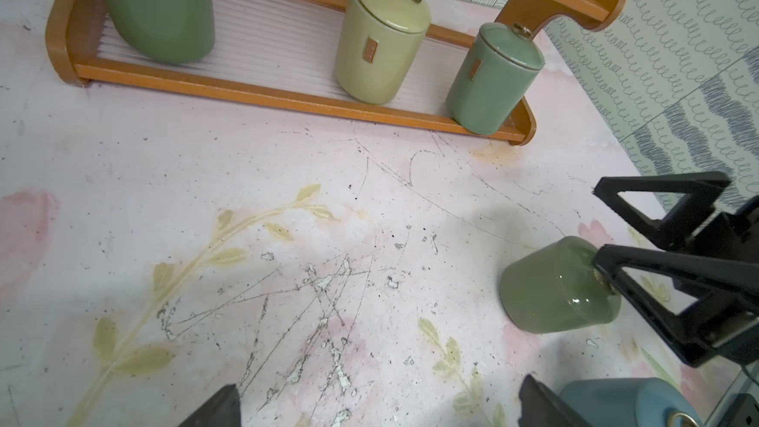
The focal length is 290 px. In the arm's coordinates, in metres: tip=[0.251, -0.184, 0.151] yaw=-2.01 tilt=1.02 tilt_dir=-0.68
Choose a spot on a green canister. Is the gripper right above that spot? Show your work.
Green canister: at (162, 16)
Where the gripper would land: (313, 405)
Error right in the image ≈ -0.150 m
Error up in the image ≈ 0.242 m
Image right, in the arm's axes = (cos(yaw), sin(yaw)) = (cos(-2.01), sin(-2.01)) = (-0.425, -0.905)
Image up, in the arm's axes = (-sin(yaw), cos(yaw)) = (0.905, -0.425)
Move = error right × image right + error up × image up = -0.150 × (-0.425, -0.905) + 0.242 × (0.905, -0.425) = (0.283, 0.033) m
Target = tip + move = (0.251, -0.184) + (0.283, 0.033) = (0.534, -0.151) m
Length of the move = √(0.283² + 0.033²) = 0.285 m
Lined up (within 0.02 m)? 0.285 ≥ 0.02, so no
